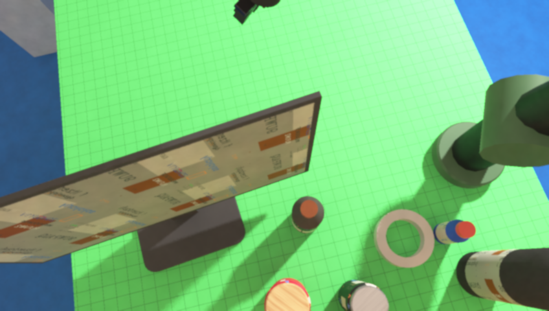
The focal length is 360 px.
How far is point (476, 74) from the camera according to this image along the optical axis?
83.3 centimetres

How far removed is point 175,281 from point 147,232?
0.12 m

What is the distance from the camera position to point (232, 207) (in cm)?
76.1

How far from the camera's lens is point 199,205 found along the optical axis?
2.186 feet

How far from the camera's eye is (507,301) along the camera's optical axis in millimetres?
581

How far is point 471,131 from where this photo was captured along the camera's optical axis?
673 millimetres

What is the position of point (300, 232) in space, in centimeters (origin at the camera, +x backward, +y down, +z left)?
(-74.9, 16.2, -5.4)

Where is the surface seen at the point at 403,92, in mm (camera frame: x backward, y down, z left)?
(-829, -146, -301)

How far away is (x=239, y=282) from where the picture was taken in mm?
726

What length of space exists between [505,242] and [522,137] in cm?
29.8

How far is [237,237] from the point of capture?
0.74 meters

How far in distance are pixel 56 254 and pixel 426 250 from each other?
27.66 inches

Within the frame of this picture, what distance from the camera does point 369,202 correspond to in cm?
76.0

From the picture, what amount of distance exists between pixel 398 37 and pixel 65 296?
1.47m

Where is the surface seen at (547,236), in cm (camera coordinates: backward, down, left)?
(-72.3, 16.5, -55.5)

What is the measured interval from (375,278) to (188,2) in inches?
31.65

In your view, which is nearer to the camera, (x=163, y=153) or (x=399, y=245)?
(x=163, y=153)

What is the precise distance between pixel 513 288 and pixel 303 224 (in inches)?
13.09

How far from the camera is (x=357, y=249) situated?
2.406 ft

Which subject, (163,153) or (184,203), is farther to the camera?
(184,203)

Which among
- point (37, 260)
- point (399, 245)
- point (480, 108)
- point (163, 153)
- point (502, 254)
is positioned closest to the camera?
point (163, 153)

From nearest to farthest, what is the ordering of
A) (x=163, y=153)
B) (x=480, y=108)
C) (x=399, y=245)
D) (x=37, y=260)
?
(x=163, y=153), (x=37, y=260), (x=399, y=245), (x=480, y=108)
